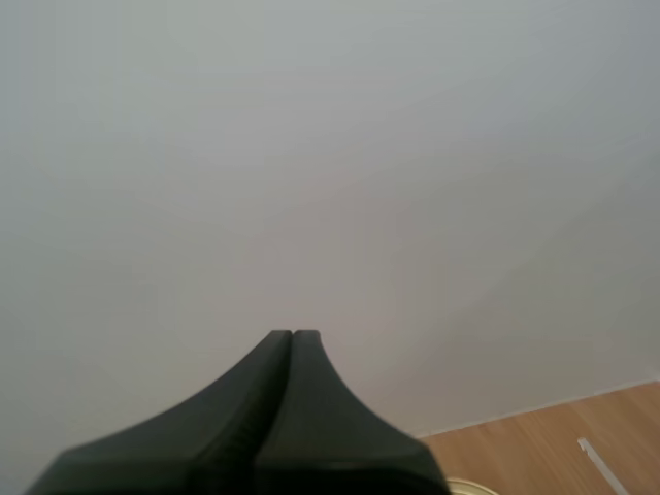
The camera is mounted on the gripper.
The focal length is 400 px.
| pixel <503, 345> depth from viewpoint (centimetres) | 51.0 |
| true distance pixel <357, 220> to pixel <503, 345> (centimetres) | 27.1 |
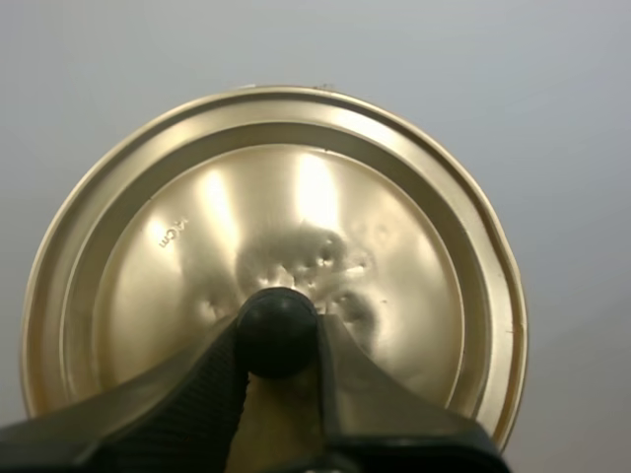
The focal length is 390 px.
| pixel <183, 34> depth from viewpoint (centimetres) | 37.4 |
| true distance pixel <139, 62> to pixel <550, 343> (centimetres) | 54.5 |
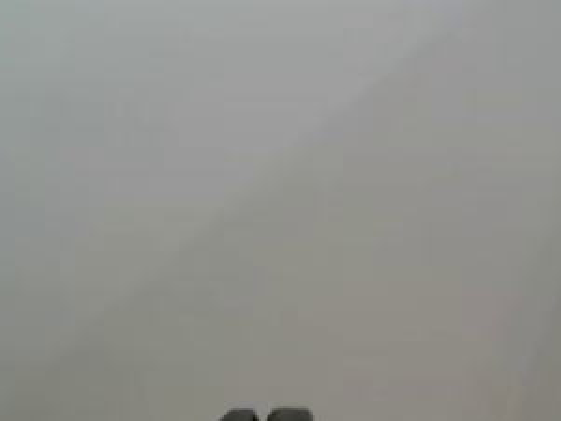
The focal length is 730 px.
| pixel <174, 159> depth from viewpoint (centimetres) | 39.4 |
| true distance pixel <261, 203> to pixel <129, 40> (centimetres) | 11.0 |
